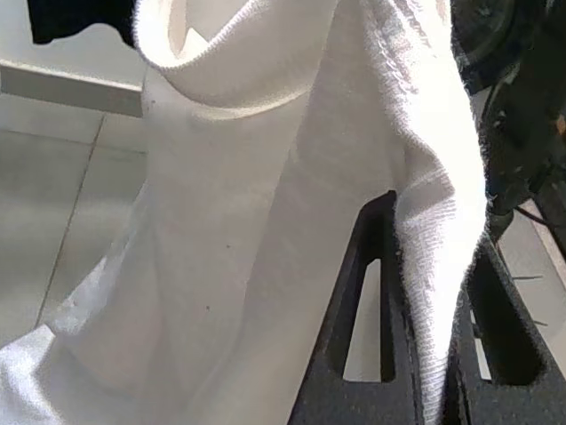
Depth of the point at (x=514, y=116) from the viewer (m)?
0.545 m
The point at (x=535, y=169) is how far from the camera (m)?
0.557 m
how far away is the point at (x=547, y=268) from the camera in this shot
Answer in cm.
146.2 cm
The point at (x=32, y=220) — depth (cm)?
118.8 cm
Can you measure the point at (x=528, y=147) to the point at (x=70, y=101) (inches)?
49.3 in
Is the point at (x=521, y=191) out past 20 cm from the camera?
Yep
